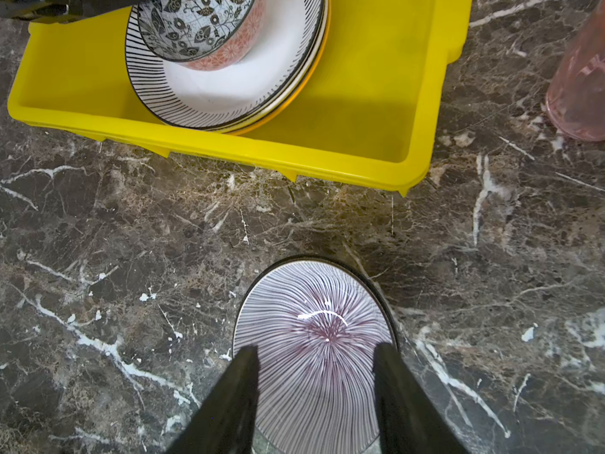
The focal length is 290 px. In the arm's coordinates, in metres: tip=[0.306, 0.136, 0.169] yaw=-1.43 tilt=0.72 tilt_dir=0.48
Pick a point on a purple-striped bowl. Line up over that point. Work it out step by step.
Purple-striped bowl: pixel (306, 297)
Spot straight below the gripper: (356, 308)
Offset right in the picture ≈ -0.039 m
Offset up in the picture ≈ 0.004 m
Picture right, in the arm's axes = (cos(yaw), sin(yaw)) = (cos(-1.43), sin(-1.43)) = (0.140, -0.990)
Picture up, in the arm's axes = (-sin(yaw), cos(yaw)) = (0.990, 0.140)
Move = offset right * picture right + offset up * picture up = -0.039 * (0.140, -0.990) + 0.004 * (0.990, 0.140) = (-0.002, 0.039) m
Goal = tip + move = (0.306, 0.136) + (-0.002, 0.039) = (0.304, 0.175) m
Length of the move = sqrt((-0.002)^2 + 0.039^2) = 0.039 m
Lined up already (within 0.02 m)? 0.039 >= 0.02, so no
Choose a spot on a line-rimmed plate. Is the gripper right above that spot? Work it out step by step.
Line-rimmed plate: pixel (239, 89)
Spot straight below the gripper: (356, 308)
Offset right in the picture ≈ -0.107 m
Offset up in the picture ≈ 0.178 m
Picture right, in the arm's axes = (cos(yaw), sin(yaw)) = (cos(-1.43), sin(-1.43)) = (0.140, -0.990)
Picture up, in the arm's axes = (-sin(yaw), cos(yaw)) = (0.990, 0.140)
Move = offset right * picture right + offset up * picture up = -0.107 * (0.140, -0.990) + 0.178 * (0.990, 0.140) = (0.161, 0.131) m
Goal = tip + move = (0.306, 0.136) + (0.161, 0.131) = (0.467, 0.267) m
Length of the move = sqrt(0.161^2 + 0.131^2) = 0.208 m
Lined up (within 0.02 m)? 0.208 >= 0.02, so no
